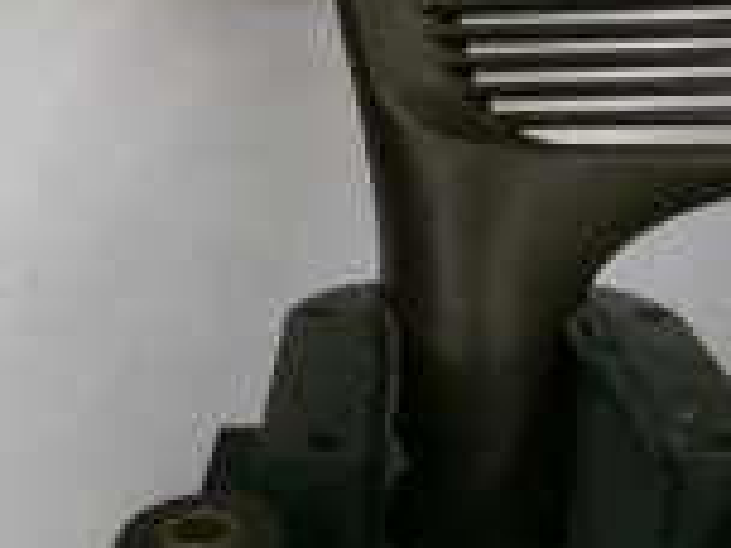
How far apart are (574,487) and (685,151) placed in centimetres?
3.2

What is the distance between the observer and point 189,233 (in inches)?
7.68

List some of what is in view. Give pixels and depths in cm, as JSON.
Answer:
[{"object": "comb", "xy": [637, 16], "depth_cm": 9.2}]

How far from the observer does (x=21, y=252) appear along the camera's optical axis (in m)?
0.20

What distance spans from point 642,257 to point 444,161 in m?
0.11

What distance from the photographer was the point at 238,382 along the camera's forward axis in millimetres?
181

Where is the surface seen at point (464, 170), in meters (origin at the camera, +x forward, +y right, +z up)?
(0.090, 0.008, 0.009)

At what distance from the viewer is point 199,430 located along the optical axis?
0.584 feet

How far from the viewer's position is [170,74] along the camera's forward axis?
212 millimetres

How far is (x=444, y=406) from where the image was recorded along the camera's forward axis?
0.310 feet

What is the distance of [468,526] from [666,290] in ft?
0.33

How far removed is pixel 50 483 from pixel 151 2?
0.10 metres

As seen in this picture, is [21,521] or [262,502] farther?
[21,521]

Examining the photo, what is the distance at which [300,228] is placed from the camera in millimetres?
194

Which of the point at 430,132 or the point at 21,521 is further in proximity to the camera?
the point at 21,521

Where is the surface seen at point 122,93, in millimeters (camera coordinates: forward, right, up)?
(210, -47, 35)

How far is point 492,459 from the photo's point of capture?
9.4 cm

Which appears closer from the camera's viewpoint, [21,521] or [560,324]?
[560,324]
